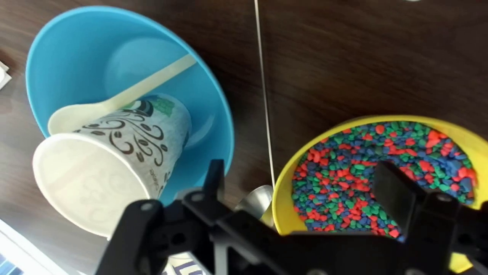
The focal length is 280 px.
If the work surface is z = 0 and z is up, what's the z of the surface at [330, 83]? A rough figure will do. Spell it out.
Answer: zero millimetres
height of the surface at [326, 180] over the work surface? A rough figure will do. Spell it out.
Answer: forty-seven millimetres
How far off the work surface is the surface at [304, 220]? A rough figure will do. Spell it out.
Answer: forty-two millimetres
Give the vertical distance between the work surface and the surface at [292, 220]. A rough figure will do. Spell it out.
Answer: fifty-one millimetres
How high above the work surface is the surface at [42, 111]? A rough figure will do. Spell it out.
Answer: sixty-one millimetres
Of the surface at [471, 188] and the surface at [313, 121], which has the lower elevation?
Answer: the surface at [313, 121]
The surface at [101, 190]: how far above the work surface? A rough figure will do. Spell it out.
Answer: one hundred fourteen millimetres
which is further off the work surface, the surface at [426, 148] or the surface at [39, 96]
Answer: the surface at [39, 96]
